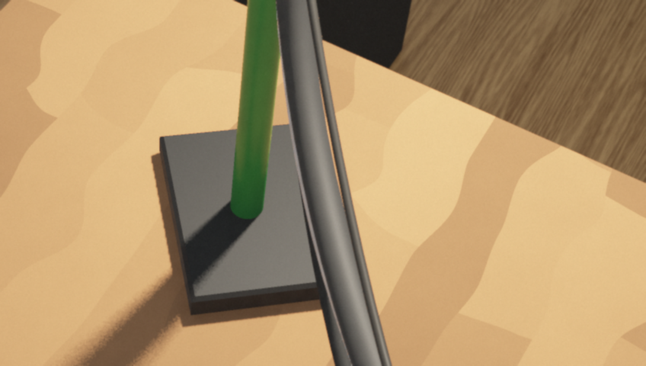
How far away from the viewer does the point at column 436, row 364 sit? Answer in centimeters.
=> 73.3 cm.
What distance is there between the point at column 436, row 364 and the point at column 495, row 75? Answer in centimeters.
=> 144.1 cm.
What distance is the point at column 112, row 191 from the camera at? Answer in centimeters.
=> 78.0 cm.
